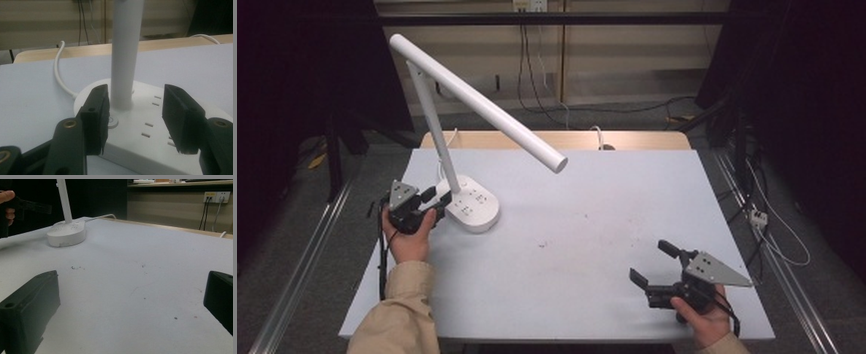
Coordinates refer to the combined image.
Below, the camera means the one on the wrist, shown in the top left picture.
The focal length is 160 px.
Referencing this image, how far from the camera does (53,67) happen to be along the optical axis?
11.28 inches

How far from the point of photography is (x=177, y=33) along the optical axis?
1.651 metres

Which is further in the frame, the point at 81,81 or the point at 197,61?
the point at 197,61

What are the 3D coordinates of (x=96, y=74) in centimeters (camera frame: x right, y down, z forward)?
(-3.4, -2.3, 27.5)

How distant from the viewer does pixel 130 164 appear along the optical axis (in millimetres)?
143

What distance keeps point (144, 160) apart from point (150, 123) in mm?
37

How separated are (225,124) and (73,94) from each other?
174mm

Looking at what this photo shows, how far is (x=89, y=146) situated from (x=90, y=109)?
0.018 m

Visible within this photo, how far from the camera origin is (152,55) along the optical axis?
13.25 inches

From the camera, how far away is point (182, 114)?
0.076 m

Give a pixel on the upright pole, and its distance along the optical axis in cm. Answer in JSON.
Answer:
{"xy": [123, 65], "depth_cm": 13.7}

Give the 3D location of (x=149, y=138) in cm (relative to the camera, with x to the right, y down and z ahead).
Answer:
(3.0, 4.6, 14.3)

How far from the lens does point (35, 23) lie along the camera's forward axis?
3.864 ft

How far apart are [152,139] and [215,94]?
0.159m

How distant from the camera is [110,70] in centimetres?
28.6

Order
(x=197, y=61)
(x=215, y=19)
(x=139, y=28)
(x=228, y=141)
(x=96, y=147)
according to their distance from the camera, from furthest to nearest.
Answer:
(x=215, y=19)
(x=197, y=61)
(x=139, y=28)
(x=96, y=147)
(x=228, y=141)

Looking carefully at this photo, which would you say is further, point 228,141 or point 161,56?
point 161,56

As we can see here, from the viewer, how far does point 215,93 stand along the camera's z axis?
0.798ft
